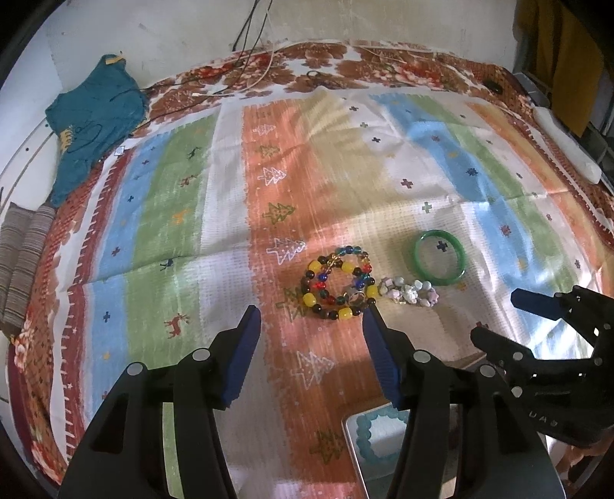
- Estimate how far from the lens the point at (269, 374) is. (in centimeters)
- The camera is 19.7cm from the point at (269, 374).
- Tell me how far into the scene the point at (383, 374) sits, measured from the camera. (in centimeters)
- 8.0cm, roughly.
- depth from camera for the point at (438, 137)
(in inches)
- Close to 15.1in.
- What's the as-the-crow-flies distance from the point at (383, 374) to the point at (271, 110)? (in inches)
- The distance is about 20.3in.
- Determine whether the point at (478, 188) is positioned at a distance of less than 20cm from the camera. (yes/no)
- no
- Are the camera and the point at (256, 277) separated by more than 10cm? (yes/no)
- yes
